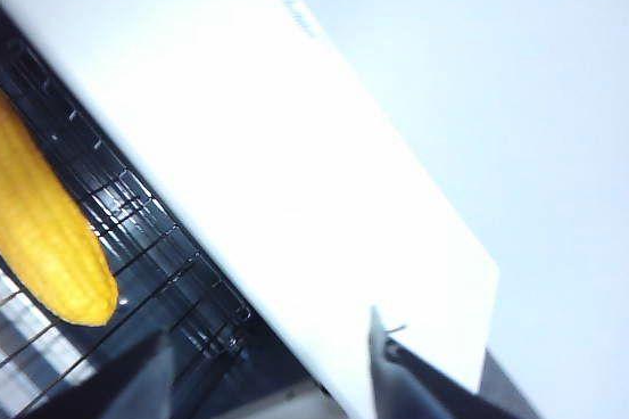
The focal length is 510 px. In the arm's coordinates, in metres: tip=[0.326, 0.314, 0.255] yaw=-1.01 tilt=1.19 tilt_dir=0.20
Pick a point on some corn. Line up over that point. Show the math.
Corn: pixel (16, 199)
Spot straight below the gripper: (199, 380)
Error right in the image: about -0.053 m
Error up in the image: about 0.098 m
Image right, in the arm's axes = (cos(yaw), sin(yaw)) = (cos(-1.01), sin(-1.01)) = (0.532, -0.847)
Image up, in the arm's axes = (-sin(yaw), cos(yaw)) = (0.847, 0.532)
Move = error right * image right + error up * image up = -0.053 * (0.532, -0.847) + 0.098 * (0.847, 0.532) = (0.055, 0.097) m
Target = tip + move = (0.326, 0.314) + (0.055, 0.097) = (0.381, 0.411) m
Length of the move = sqrt(0.055^2 + 0.097^2) = 0.112 m
Lined up to begin with (within 0.02 m)? 0.112 >= 0.02, so no
